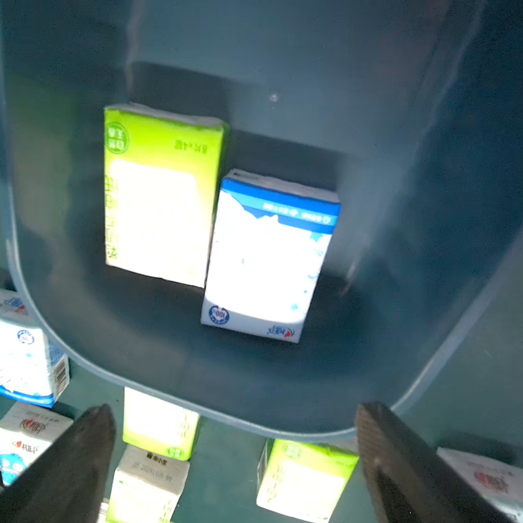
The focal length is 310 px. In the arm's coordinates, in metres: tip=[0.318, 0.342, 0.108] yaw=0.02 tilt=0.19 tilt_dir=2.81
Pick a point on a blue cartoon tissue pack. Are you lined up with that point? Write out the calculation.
Blue cartoon tissue pack: at (277, 217)
Spot straight below the gripper: (254, 305)
Error right in the image ≈ 0.009 m
Error up in the image ≈ 0.044 m
Image right, in the arm's axes = (cos(yaw), sin(yaw)) = (cos(0.02), sin(0.02)) = (1.000, 0.020)
Image up, in the arm's axes = (-sin(yaw), cos(yaw)) = (-0.020, 1.000)
Move = error right · image right + error up · image up = 0.009 · (1.000, 0.020) + 0.044 · (-0.020, 1.000) = (0.008, 0.044) m
New position = tip + move = (0.318, 0.342) + (0.008, 0.044) = (0.326, 0.386) m
Distance to move = √(0.008² + 0.044²) = 0.045 m
Lined up (within 0.02 m)? 0.045 ≥ 0.02, so no
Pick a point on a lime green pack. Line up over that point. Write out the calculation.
Lime green pack: at (161, 147)
Spot straight below the gripper: (254, 305)
Error right in the image ≈ -0.042 m
Error up in the image ≈ 0.071 m
Image right, in the arm's axes = (cos(yaw), sin(yaw)) = (cos(0.02), sin(0.02)) = (1.000, 0.020)
Image up, in the arm's axes = (-sin(yaw), cos(yaw)) = (-0.020, 1.000)
Move = error right · image right + error up · image up = -0.042 · (1.000, 0.020) + 0.071 · (-0.020, 1.000) = (-0.043, 0.070) m
New position = tip + move = (0.318, 0.342) + (-0.043, 0.070) = (0.275, 0.412) m
Distance to move = √((-0.043)² + 0.070²) = 0.082 m
Already lined up (within 0.02 m)? 0.082 ≥ 0.02, so no
